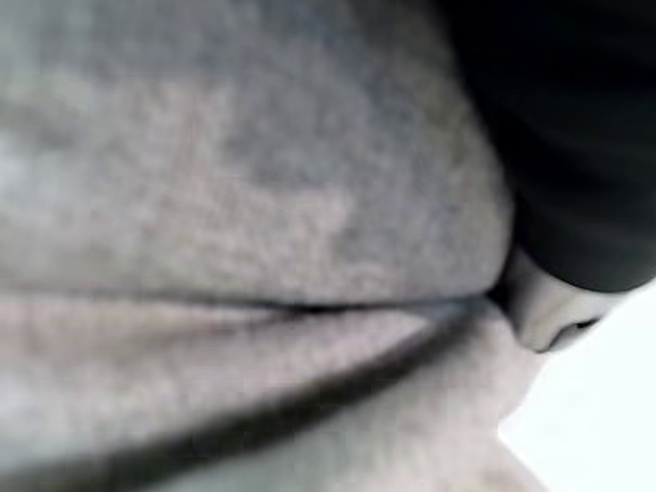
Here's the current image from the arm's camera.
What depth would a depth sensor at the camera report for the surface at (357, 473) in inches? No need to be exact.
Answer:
3in
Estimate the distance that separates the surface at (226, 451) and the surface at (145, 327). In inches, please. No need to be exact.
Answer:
1in
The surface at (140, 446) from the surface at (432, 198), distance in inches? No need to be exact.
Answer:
2in
